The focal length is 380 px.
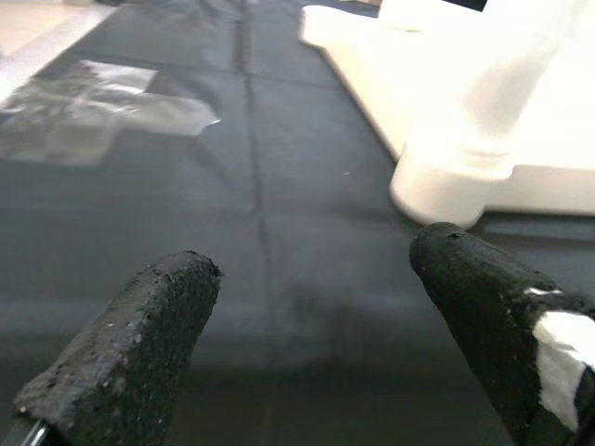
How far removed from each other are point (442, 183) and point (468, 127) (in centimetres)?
3.0

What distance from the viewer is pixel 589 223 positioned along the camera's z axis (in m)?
0.242

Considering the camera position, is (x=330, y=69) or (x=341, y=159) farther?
(x=330, y=69)

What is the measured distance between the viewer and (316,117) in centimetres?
29.5

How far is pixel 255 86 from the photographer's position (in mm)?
320

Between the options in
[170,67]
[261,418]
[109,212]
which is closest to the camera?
[261,418]

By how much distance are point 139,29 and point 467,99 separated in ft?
1.142

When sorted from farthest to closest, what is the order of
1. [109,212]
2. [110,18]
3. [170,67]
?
[110,18], [170,67], [109,212]

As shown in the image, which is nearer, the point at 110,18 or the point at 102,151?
the point at 102,151

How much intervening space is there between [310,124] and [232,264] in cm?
15.8

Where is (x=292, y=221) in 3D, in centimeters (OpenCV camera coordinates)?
(-0.3, -0.3, 19.1)

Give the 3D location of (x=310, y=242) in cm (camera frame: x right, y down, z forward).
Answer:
(0.5, 0.8, 18.2)

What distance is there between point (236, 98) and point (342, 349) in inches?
8.82

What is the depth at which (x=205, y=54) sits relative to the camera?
0.357 metres

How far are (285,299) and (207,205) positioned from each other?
67 millimetres

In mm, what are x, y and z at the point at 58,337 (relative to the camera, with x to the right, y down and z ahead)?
(-81, 37, 125)

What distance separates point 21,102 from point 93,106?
3.9 cm

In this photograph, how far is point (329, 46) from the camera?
0.419 meters

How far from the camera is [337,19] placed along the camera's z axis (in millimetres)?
421

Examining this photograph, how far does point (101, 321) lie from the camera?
6.5 cm

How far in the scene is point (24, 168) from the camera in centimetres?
18.2

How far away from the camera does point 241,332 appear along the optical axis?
13.9cm

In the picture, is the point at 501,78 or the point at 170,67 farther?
the point at 170,67
